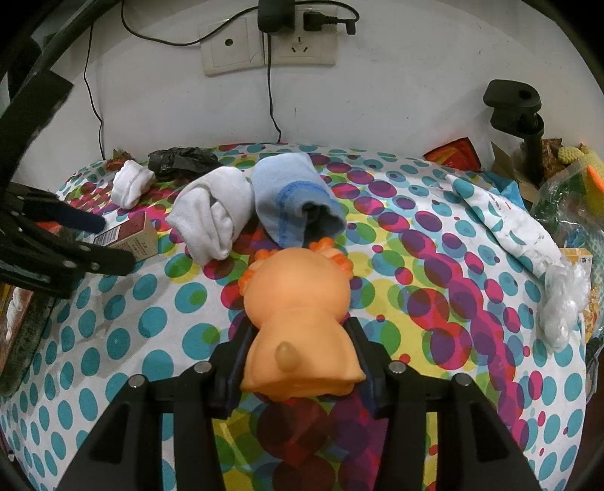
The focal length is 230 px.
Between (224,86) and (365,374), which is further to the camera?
(224,86)

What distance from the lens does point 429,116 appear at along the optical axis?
22.2 centimetres

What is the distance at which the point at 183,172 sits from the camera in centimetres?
20.6

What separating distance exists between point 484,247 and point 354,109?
0.219m

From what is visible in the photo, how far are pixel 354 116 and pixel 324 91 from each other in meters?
0.051

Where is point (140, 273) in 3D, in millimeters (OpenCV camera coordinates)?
(-130, 10, 160)

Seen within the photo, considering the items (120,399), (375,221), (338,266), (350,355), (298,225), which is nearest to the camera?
(120,399)

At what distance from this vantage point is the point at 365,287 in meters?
0.145

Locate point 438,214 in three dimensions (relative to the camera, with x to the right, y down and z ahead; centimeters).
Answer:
(13.6, -4.5, 19.1)

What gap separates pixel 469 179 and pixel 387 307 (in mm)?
254

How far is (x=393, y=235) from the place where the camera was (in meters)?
0.174

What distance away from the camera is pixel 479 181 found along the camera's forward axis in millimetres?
230

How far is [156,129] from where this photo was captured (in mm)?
283

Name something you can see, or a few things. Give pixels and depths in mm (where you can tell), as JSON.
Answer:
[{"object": "black clamp", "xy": [517, 113]}, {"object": "orange rubber animal toy", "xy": [298, 302], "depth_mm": 93}]

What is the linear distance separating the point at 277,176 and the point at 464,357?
0.567 feet

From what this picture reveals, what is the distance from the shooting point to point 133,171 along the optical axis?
8.04 inches

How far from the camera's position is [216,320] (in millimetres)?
134
